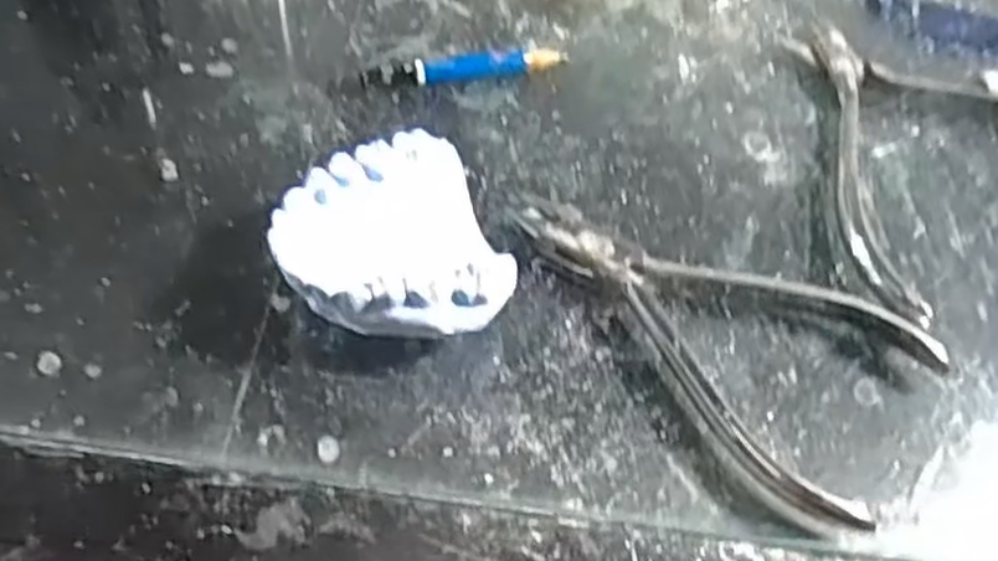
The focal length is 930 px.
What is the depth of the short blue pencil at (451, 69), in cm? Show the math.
Edges: (359, 78), (567, 56)
Real size across the view ≈ 6.8 cm
Apparent size = √((567 − 359)² + (78 − 56)²) = 209 px
Distance = focal length × real size / apparent size = 930 × 6.8 / 209 = 30.3 cm
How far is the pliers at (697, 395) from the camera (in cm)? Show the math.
Edges: (525, 196), (874, 529)
Real size across the view ≈ 13.2 cm
Apparent size = √((874 − 525)² + (529 − 196)²) = 482 px
Distance = focal length × real size / apparent size = 930 × 13.2 / 482 = 25.5 cm
